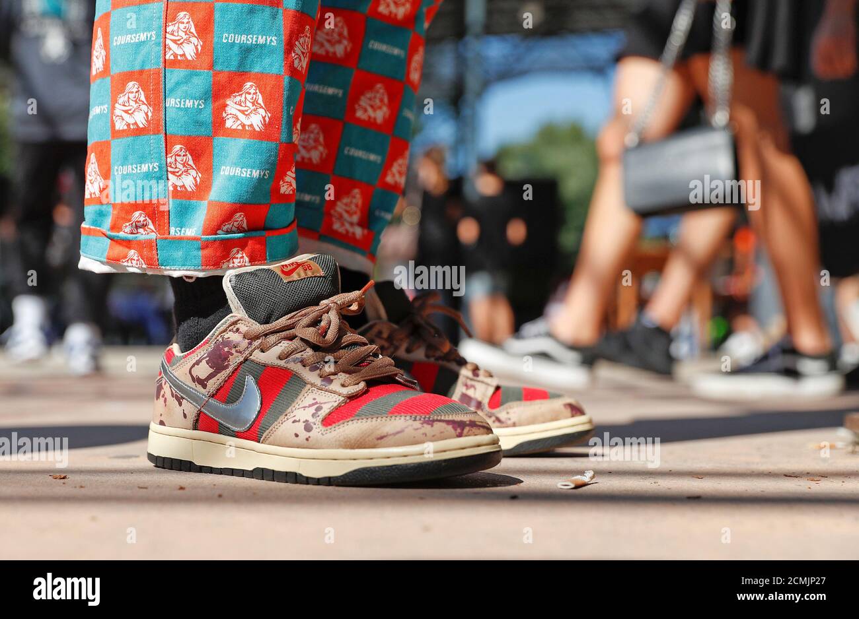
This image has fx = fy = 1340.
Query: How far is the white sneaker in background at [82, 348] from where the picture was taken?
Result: It's about 274.9 cm away.
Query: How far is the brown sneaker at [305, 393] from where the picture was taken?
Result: It's about 110.6 cm away.
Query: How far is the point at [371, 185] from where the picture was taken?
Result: It's about 139.2 cm away.
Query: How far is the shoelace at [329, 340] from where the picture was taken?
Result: It's about 111.4 cm away.
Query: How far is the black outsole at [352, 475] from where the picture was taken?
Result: It's about 106.7 cm away.
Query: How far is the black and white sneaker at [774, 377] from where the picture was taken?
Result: It's about 217.2 cm away.
